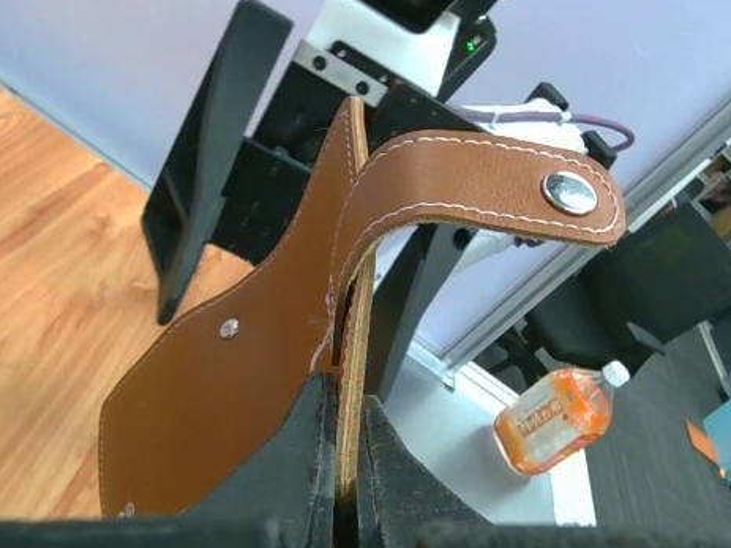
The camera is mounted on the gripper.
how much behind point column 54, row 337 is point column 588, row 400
258 millimetres
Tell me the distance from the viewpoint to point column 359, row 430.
119 millimetres
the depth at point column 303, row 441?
103 millimetres
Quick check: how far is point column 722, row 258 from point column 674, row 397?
1772 millimetres
